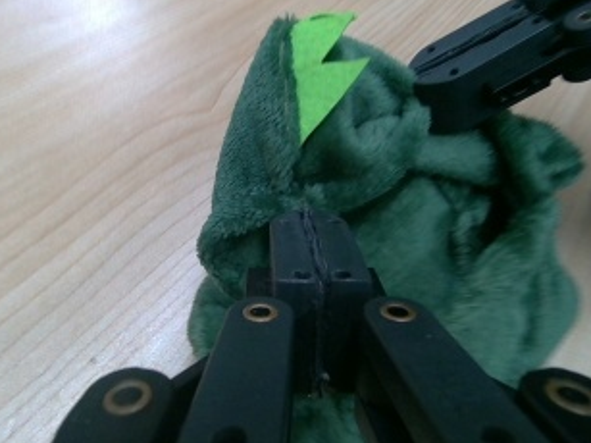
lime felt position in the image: (320, 72)
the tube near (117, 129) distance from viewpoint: not in this picture
